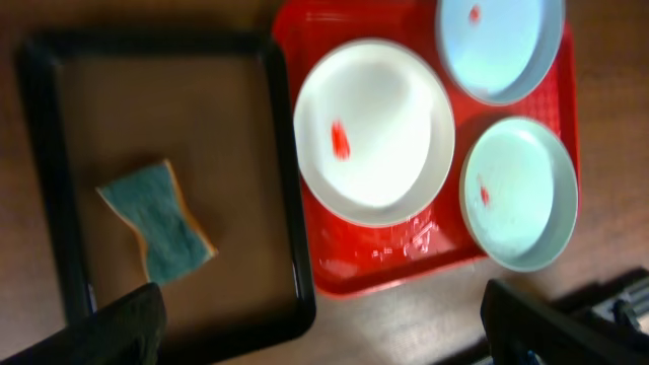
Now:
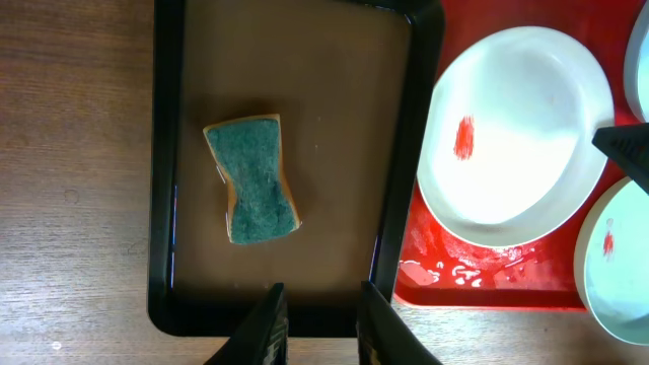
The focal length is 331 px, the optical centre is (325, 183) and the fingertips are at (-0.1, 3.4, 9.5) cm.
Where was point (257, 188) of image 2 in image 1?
[162, 229]
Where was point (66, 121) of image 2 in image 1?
out of view
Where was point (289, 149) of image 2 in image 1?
[186, 186]
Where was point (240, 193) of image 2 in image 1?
[147, 236]
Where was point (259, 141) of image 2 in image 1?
[153, 187]
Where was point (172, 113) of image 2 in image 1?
[63, 182]
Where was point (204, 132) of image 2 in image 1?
[99, 192]
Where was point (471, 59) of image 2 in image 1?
[320, 77]
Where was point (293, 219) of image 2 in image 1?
[205, 248]
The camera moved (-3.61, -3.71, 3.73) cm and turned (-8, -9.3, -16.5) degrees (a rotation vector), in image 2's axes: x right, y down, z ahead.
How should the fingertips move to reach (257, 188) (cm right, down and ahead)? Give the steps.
Same point in image 1: (162, 229)
Lens distortion: small
Corrected for the turn = (162, 229) rotated by (8, 9.3, 16.5) degrees = (224, 144)
Disparity in y = 144 - 188 = -44 px
Pixels from centre = 144 - 183 = -39 px
Depth = (focal length * move down - pixels from centre * move ahead) / disparity = (331 * (-3.71) - (-39) * 3.73) / (-44) = (-1228.01 - (-145.47)) / (-44) = -1082.54 / (-44) = 24.6 cm
Right of the camera = (x - centre x) * depth / focal length = (257 - 325) * 24.6 / 331 = -5.1 cm
Down from the camera = (y - centre y) * depth / focal length = (188 - 183) * 24.6 / 331 = 0.4 cm
Offset = (right, down, depth) - fingertips = (-5.1, 0.4, 24.6) - (-0.1, 3.4, 9.5) = (-5.0, -3.0, 15.1) cm
Between the fingers? no
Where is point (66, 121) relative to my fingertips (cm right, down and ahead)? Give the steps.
Same point in image 1: out of view, so can't triangulate
Depth by eye ~ 23.7 cm
Right of the camera ~ -18.8 cm
Down from the camera ~ -4.5 cm
Offset = (right, down, depth) - fingertips = (-18.8, -4.5, 23.7) - (-0.1, 3.4, 9.5) = (-18.7, -7.9, 14.2) cm
Between the fingers? no
